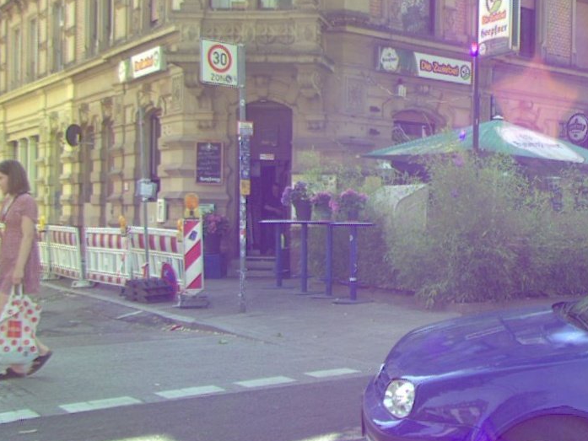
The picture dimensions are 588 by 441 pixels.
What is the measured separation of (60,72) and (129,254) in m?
11.9

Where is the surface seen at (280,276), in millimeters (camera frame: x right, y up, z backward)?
(-220, -1029, -16445)

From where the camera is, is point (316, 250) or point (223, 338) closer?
point (223, 338)

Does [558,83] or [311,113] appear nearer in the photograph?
[311,113]

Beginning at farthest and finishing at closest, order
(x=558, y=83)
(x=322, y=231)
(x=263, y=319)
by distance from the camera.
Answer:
(x=558, y=83), (x=322, y=231), (x=263, y=319)

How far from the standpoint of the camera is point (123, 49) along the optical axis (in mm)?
20616

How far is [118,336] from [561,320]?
23.6 ft

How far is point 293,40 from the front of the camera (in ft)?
54.5

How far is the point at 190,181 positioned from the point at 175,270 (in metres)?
4.81

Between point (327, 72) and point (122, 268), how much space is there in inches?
220

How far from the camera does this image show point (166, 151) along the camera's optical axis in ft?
62.5

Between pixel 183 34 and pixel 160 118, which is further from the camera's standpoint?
pixel 160 118

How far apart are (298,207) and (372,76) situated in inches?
187

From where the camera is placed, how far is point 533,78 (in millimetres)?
20398

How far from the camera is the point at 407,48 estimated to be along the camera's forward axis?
1800 centimetres

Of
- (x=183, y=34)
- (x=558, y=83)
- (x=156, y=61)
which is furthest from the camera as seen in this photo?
(x=558, y=83)

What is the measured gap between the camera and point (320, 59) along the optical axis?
636 inches

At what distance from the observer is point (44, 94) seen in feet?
90.9

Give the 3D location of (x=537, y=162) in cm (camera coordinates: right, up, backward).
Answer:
(519, 120, -1736)

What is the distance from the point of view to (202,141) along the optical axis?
1792 centimetres

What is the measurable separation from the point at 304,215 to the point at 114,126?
8.95 meters

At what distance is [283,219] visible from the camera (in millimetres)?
15449

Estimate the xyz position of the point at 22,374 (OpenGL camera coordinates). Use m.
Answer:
(-2.24, -1.25, -7.58)
